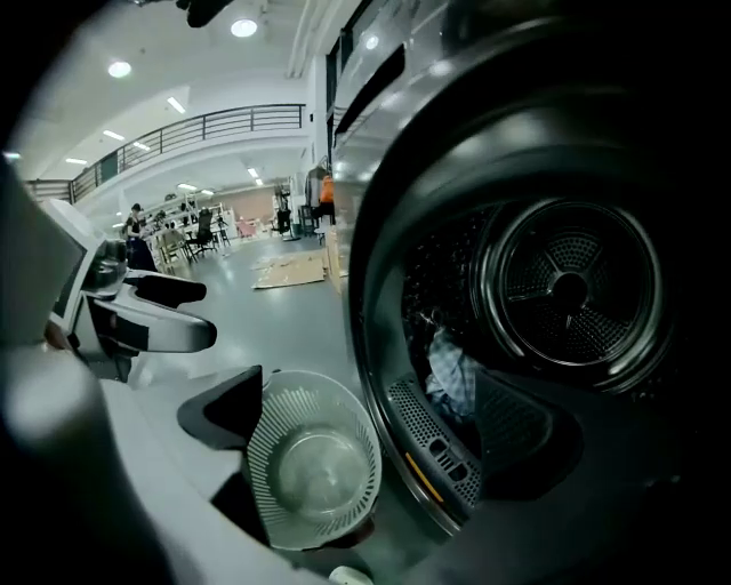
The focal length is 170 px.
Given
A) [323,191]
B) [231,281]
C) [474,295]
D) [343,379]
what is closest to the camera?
[474,295]

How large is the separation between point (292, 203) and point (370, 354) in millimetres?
4739

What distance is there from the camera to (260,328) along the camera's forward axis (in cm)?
93.3

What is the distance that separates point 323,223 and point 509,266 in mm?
3606

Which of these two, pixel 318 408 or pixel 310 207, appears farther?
pixel 310 207

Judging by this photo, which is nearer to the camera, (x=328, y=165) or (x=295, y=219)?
(x=328, y=165)

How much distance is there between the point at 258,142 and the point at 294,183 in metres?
1.396

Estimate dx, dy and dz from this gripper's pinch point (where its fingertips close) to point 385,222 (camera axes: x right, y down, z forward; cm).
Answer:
(2.5, -11.1, 4.0)

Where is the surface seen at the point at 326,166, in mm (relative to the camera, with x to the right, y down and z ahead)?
(-725, -2265, 2797)

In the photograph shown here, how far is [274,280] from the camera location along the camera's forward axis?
156.8 cm

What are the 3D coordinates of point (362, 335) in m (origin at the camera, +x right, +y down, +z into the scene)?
(-0.004, 0.080, 0.276)

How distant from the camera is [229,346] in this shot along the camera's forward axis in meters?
0.776

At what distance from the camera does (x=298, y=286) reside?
4.741 ft

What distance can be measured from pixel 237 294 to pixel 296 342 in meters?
0.956

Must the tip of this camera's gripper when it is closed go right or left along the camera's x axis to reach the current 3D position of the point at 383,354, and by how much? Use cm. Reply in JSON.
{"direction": "right", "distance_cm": 3.7}

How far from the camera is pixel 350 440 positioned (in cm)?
39.5

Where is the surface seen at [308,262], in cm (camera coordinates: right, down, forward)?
(-67.4, -29.8, 200.5)

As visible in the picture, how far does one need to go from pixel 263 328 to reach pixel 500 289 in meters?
1.165

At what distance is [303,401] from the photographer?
397mm

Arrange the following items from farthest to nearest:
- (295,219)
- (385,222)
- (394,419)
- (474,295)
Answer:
1. (295,219)
2. (474,295)
3. (394,419)
4. (385,222)

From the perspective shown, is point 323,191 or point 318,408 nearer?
point 318,408

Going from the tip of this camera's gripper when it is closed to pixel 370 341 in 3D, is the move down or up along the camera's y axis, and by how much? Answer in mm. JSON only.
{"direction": "down", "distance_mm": 30}

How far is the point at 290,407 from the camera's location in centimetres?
39.4

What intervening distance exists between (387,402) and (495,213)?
0.530 m

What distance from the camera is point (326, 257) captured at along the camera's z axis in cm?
213.5

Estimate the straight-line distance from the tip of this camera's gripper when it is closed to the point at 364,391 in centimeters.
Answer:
24.3

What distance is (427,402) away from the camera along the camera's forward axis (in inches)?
9.64
